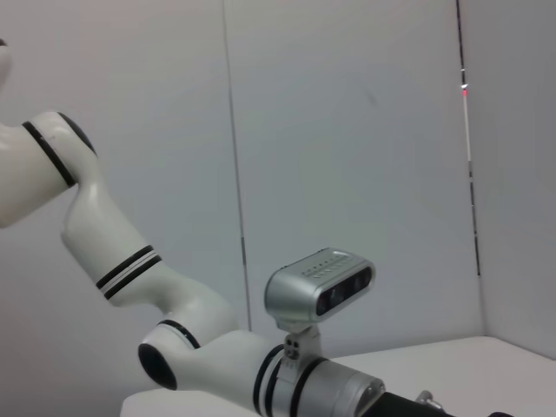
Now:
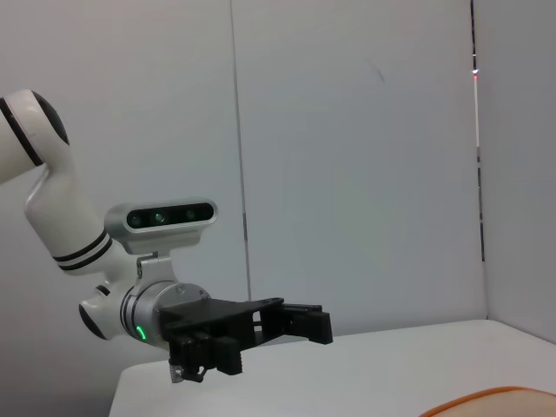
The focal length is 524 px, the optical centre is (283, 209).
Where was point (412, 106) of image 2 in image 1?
[403, 124]
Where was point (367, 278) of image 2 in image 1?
[365, 295]
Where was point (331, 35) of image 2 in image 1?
[322, 57]
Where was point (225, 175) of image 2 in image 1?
[221, 198]
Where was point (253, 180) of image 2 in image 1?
[249, 201]
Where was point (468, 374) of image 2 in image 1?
[469, 390]
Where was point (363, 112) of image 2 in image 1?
[356, 132]
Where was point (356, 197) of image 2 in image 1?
[352, 215]
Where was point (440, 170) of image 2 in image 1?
[434, 187]
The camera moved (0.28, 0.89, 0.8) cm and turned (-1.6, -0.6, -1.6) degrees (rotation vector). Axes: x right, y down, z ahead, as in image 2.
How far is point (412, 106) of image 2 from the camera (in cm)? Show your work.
Same point in image 1: (403, 124)
Lens distortion: small
Without the rotation = (403, 124) rotated by (1.6, 0.6, 1.6) degrees = (412, 112)
Shift in y = 112 - 106 = 6 px, too small to triangulate
Estimated depth ≈ 88.1 cm
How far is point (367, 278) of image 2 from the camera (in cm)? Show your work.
Same point in image 1: (365, 295)
Lens distortion: small
Without the rotation = (365, 295) rotated by (1.6, 0.6, 1.6) degrees = (368, 282)
Shift in y = 282 - 278 = 4 px, too small to triangulate
Estimated depth ≈ 88.3 cm
